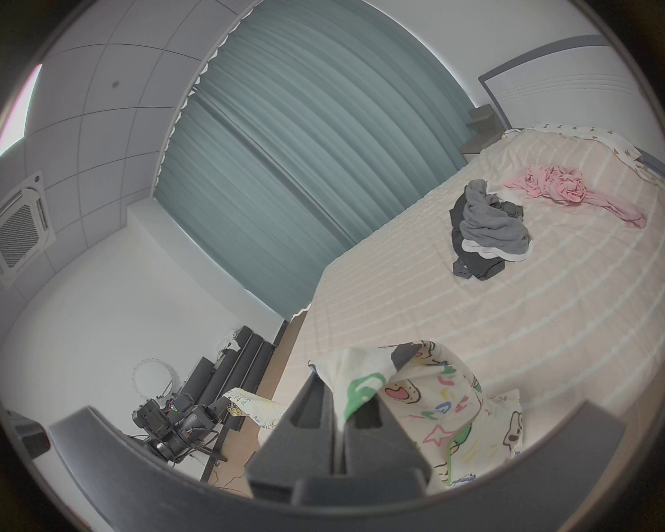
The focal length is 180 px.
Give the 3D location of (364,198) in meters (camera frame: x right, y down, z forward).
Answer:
(0.290, -0.608, 1.540)

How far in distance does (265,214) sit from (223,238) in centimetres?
74.8

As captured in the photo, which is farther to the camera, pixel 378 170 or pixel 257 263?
pixel 257 263

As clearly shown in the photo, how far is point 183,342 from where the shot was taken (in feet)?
5.530

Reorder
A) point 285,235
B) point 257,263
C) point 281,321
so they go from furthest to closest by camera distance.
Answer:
1. point 281,321
2. point 257,263
3. point 285,235

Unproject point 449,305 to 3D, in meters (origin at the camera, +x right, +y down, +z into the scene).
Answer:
(0.362, 0.121, 0.482)

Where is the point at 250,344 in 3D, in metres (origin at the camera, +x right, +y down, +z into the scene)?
(-1.062, 1.023, 2.094)

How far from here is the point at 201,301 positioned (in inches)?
78.80

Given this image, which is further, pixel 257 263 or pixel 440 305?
pixel 257 263

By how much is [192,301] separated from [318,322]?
193.8cm

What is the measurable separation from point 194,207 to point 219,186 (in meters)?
0.567

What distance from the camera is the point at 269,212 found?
5.789 feet

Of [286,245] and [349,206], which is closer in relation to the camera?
[349,206]

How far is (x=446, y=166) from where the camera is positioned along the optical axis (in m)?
1.254

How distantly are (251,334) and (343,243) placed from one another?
5.587 ft

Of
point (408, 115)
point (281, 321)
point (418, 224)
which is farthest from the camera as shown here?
point (281, 321)

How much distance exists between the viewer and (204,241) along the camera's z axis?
214.3 cm

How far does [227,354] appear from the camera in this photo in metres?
1.803

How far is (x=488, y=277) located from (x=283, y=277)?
2074 mm

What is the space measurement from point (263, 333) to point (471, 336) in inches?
97.98

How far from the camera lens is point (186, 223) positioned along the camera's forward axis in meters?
2.045

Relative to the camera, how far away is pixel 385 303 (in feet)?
2.384

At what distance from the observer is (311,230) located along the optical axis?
1.795 meters
